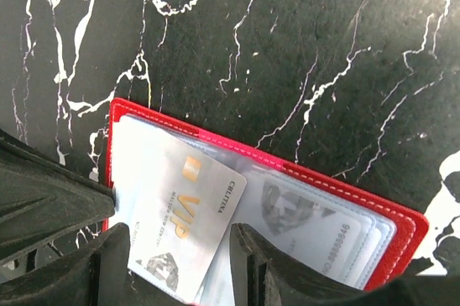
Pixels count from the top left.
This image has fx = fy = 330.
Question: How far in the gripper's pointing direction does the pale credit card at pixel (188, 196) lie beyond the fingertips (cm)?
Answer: 2.1 cm.

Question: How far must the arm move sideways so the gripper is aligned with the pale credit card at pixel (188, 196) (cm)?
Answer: Right: 0.4 cm.

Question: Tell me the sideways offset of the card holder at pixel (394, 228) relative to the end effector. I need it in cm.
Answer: Right: 8.2 cm.

